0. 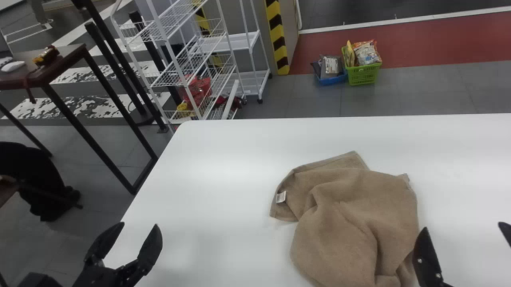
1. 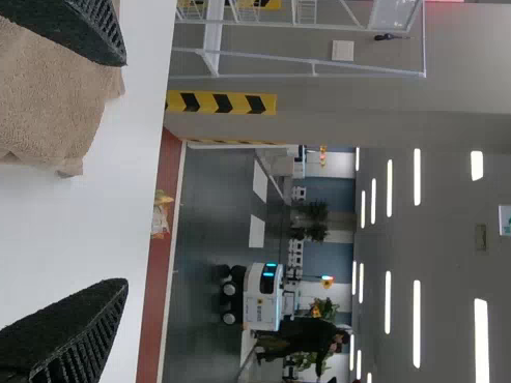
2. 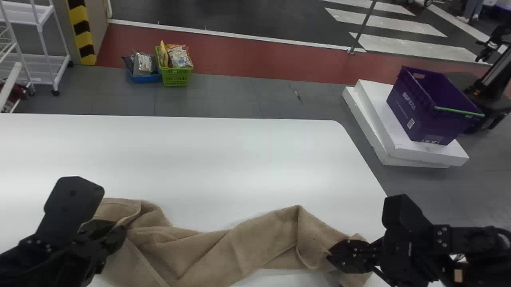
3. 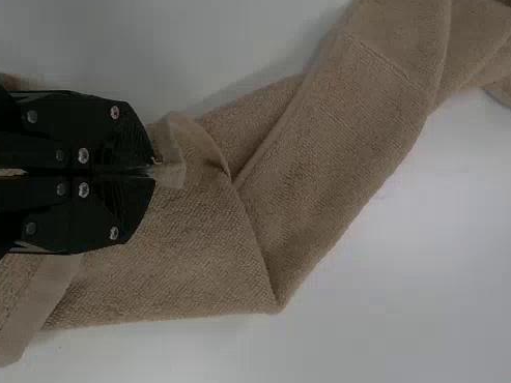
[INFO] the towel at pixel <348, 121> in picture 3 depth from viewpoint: 0.29 meters
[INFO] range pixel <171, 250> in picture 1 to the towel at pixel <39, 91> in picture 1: 2.90 meters
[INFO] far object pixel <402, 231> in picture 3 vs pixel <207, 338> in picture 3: pixel <402, 231> in picture 3
